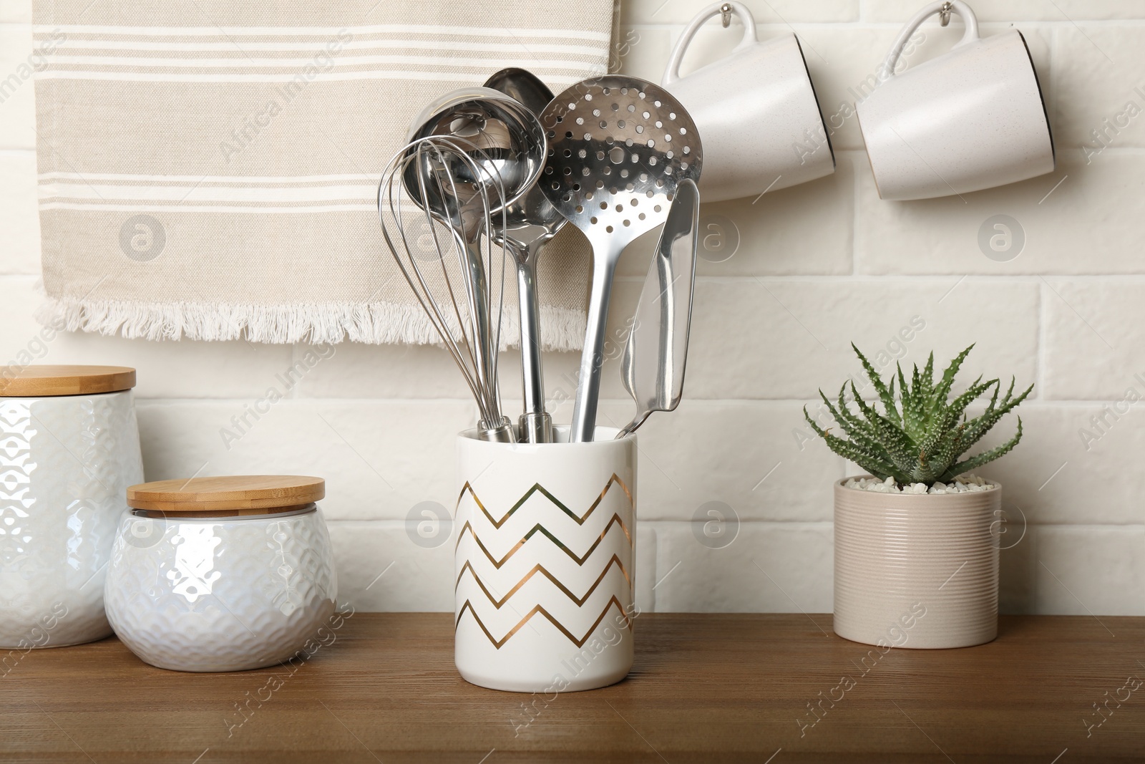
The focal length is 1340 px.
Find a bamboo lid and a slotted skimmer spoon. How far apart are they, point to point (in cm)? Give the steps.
Bamboo lid: pixel (228, 494), depth ≈ 82.4 cm
Slotted skimmer spoon: pixel (614, 188), depth ≈ 85.4 cm
Offset in the image plane ≈ 30.6 cm
Depth offset = 85.4 - 82.4 = 3.0 cm
Straight-line distance = sqrt(offset in the image plane^2 + depth offset^2) = sqrt(30.6^2 + 3.0^2) = 30.7 cm
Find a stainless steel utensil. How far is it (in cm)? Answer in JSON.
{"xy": [527, 251], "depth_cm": 87.6}
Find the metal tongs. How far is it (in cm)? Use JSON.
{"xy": [664, 314], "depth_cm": 82.7}
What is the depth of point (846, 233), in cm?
96.6
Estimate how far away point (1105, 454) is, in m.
0.969
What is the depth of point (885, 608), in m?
0.869
